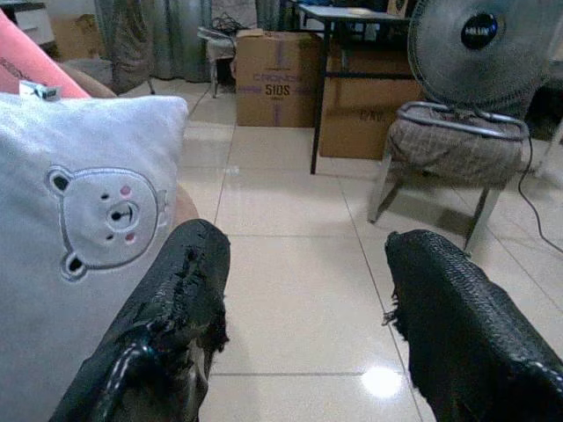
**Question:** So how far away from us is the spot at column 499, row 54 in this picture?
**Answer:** 104.0 centimeters.

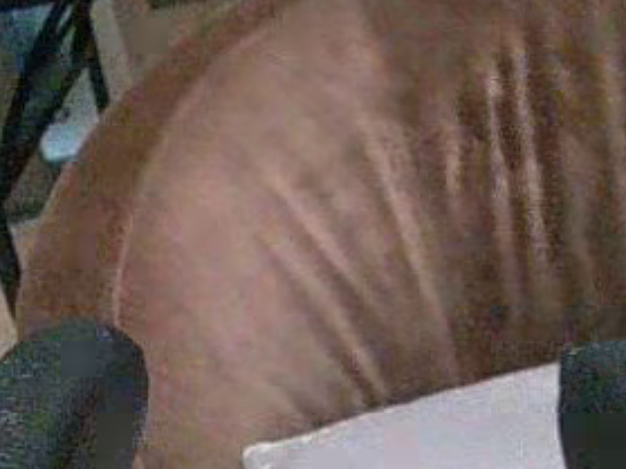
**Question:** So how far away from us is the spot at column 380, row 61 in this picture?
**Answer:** 68.1 centimeters.

